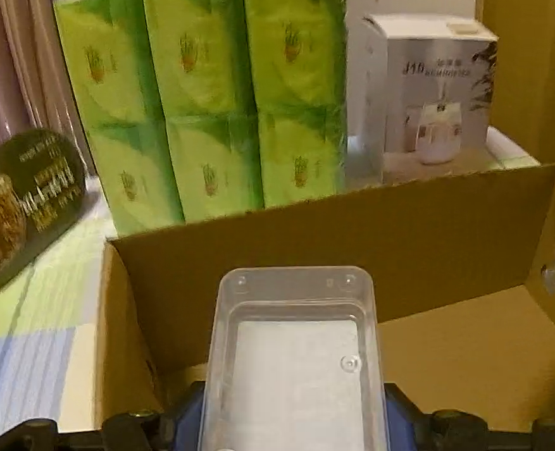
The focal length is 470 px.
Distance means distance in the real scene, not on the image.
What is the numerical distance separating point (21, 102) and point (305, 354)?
4.711 ft

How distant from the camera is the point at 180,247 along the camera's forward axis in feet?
0.92

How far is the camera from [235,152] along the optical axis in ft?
1.45

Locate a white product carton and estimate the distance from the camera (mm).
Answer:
(432,90), 484 mm

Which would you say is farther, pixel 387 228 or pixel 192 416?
pixel 387 228

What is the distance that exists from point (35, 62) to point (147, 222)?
1.04 m

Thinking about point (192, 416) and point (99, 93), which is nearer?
point (192, 416)

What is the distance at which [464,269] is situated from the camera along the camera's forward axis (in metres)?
0.35

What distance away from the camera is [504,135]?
0.71 metres

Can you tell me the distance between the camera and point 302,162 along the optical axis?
1.481 ft

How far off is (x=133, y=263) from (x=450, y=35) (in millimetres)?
394

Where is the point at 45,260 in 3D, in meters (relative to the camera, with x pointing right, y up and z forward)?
(-0.255, -0.033, 0.474)

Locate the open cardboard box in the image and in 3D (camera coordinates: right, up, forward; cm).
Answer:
[464, 255], at (14.4, -2.1, 34.4)

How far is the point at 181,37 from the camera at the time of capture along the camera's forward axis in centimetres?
37.1

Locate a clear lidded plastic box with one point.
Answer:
(297,381)

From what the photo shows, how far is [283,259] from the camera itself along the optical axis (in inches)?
11.95

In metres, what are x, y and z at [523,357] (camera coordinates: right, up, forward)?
(0.194, -0.101, 0.325)

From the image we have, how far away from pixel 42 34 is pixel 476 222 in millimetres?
1268

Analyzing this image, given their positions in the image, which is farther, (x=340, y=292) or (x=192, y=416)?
(x=340, y=292)

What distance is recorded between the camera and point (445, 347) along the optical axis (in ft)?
1.12

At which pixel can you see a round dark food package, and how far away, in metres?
(7, 204), 0.443 metres
